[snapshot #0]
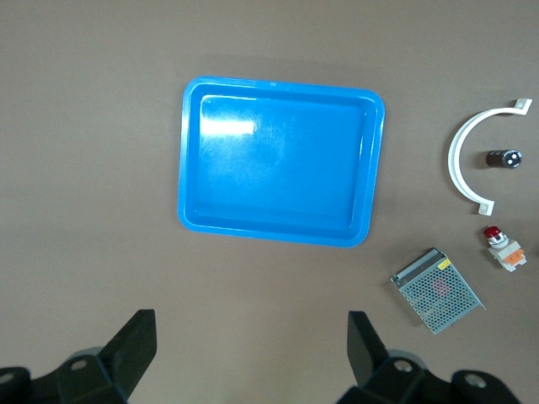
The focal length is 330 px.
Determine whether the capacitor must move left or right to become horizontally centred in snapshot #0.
Left
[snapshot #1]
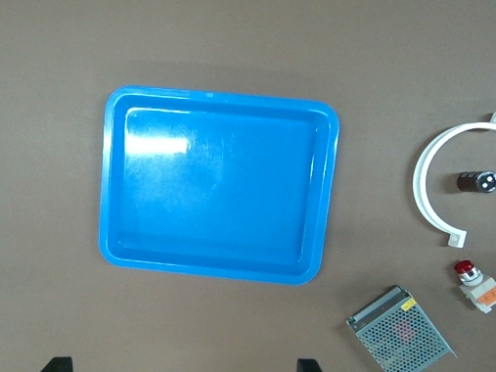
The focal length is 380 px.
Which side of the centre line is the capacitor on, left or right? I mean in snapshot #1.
Right
